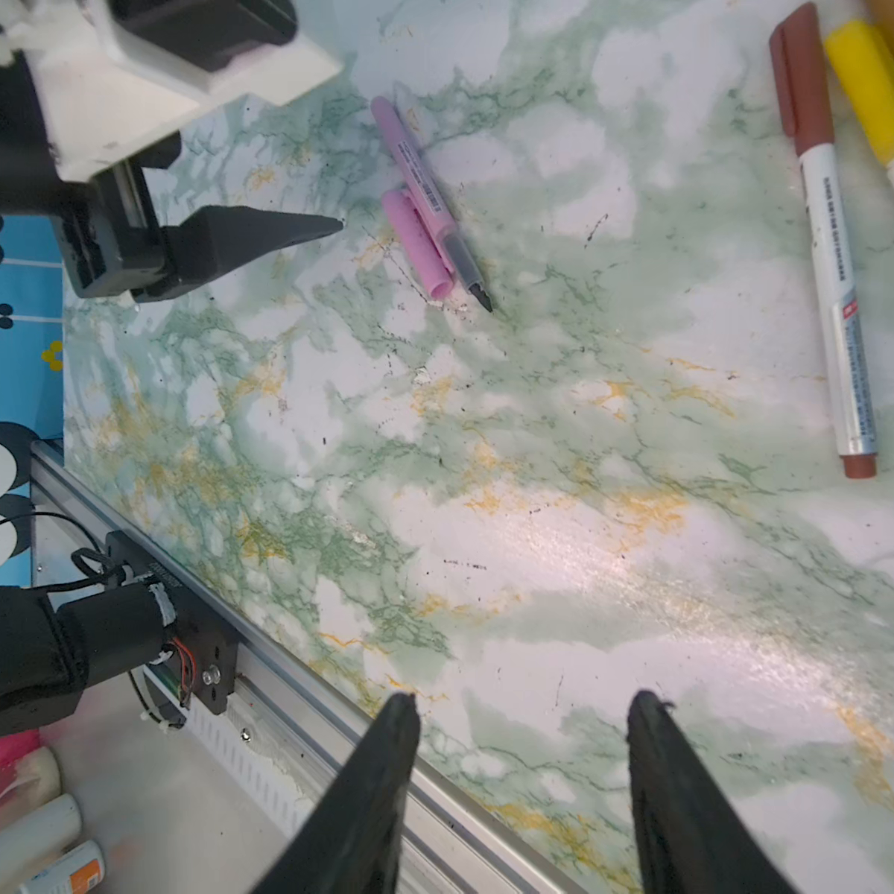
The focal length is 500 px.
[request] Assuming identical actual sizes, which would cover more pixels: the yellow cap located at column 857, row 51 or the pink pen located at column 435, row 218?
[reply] the yellow cap
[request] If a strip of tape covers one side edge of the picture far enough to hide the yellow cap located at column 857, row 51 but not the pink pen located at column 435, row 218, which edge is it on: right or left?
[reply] right
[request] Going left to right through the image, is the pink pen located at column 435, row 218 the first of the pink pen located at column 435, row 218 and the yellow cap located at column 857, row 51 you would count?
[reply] yes
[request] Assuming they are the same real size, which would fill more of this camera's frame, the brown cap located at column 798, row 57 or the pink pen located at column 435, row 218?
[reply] the brown cap
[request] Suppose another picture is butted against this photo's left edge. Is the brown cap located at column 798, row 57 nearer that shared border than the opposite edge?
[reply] no
